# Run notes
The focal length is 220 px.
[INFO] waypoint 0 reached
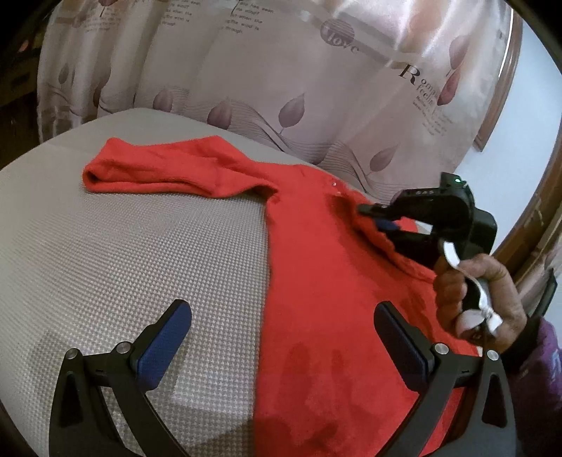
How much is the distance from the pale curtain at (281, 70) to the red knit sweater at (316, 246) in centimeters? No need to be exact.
~41 cm
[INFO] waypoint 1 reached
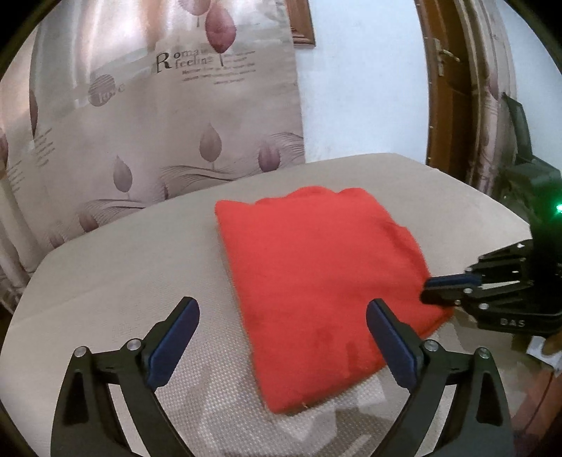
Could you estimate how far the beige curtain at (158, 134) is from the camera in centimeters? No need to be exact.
~37 cm
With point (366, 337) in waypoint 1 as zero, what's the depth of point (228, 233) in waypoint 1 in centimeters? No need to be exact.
~11 cm
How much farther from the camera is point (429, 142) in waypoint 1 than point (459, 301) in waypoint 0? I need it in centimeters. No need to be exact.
53 cm
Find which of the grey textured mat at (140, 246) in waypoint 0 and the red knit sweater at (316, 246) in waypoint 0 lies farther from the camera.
the red knit sweater
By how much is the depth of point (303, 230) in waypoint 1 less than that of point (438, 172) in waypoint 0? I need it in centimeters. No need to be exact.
24 cm
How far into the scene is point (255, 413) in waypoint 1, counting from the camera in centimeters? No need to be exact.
~13 cm
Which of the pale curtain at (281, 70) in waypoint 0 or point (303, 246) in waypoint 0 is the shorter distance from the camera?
point (303, 246) in waypoint 0
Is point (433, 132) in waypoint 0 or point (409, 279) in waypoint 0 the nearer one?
point (409, 279) in waypoint 0
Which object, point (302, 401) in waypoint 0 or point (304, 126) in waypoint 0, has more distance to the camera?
point (304, 126) in waypoint 0
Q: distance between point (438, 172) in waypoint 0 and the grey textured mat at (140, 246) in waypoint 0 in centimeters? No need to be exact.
~69 cm
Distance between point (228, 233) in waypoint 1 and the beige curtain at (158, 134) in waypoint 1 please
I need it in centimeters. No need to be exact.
~31 cm
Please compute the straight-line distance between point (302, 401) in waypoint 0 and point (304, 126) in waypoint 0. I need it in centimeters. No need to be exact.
~51 cm
